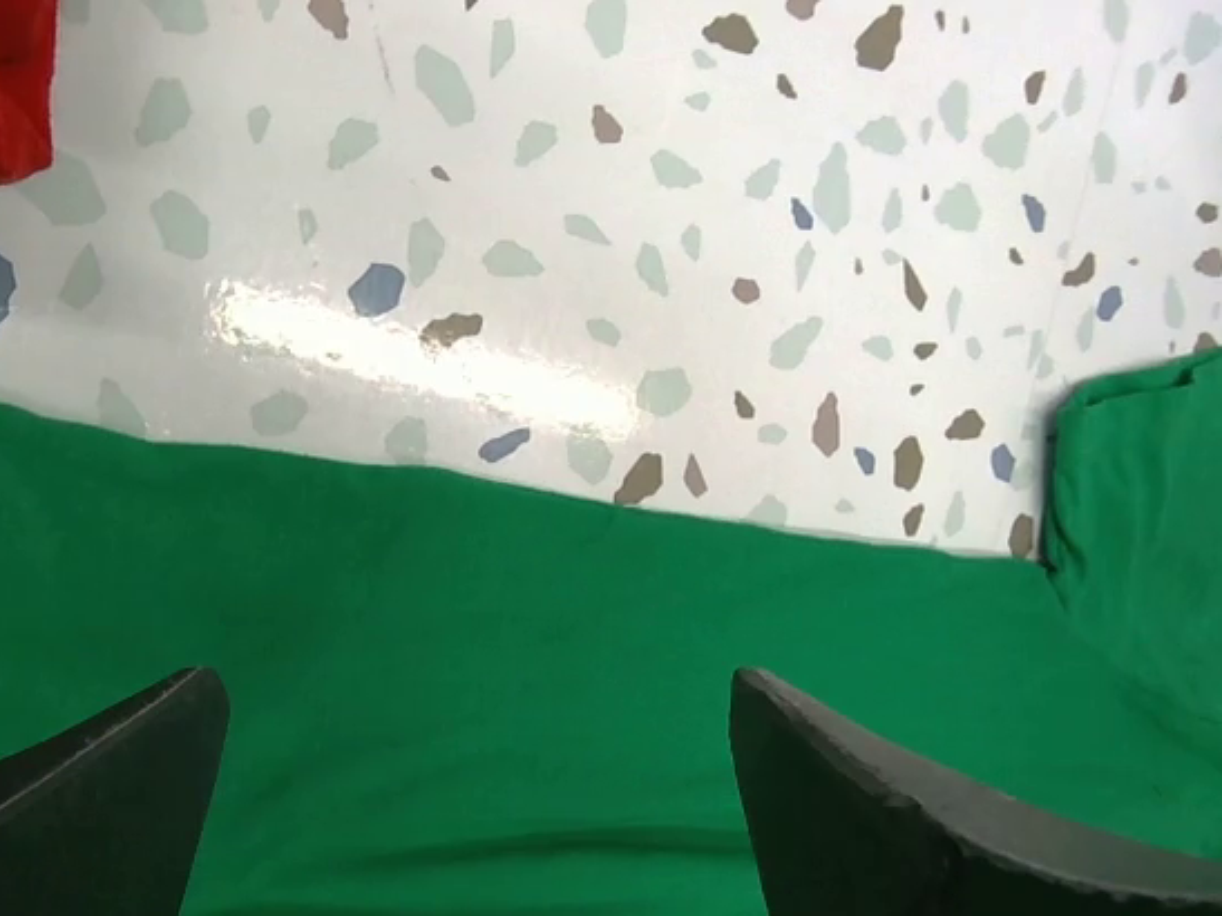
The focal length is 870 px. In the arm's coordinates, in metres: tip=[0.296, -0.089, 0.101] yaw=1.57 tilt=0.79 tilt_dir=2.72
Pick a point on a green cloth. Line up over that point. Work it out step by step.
Green cloth: pixel (474, 854)
Going straight down, the gripper lands at: (353, 590)
Gap right in the picture ≈ 0.035 m
Gap up in the picture ≈ -0.082 m
Picture right, in the arm's axes = (cos(yaw), sin(yaw)) = (cos(1.57), sin(1.57)) = (0.001, 1.000)
Picture up, in the arm's axes = (-sin(yaw), cos(yaw)) = (-1.000, 0.001)
Move = gap right × picture right + gap up × picture up = 0.035 × (0.001, 1.000) + (-0.082) × (-1.000, 0.001) = (0.082, 0.035) m
Goal = tip + move = (0.296, -0.089) + (0.082, 0.035) = (0.378, -0.054) m
Distance to move = √(0.082² + 0.035²) = 0.089 m
Lined up before moving (within 0.02 m)? 0.089 ≥ 0.02, so no
